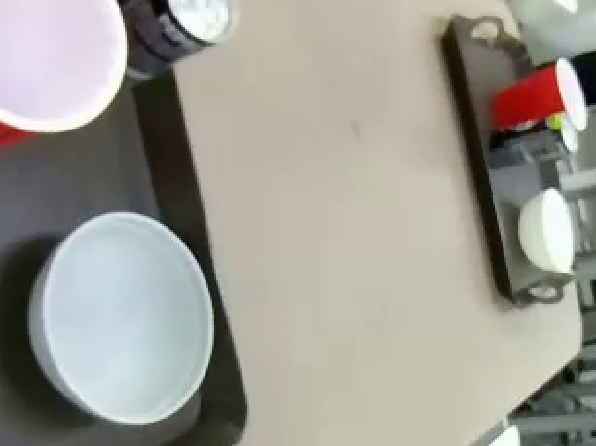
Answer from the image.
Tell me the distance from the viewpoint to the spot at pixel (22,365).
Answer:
14.4 in
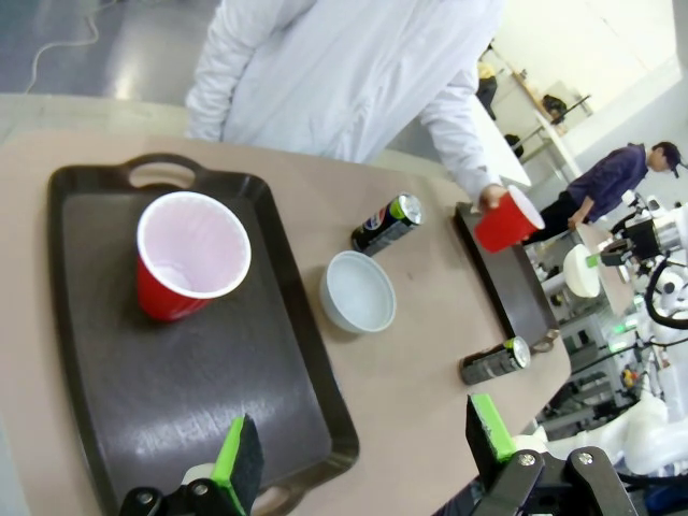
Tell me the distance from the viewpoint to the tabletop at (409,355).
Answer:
22.5 in
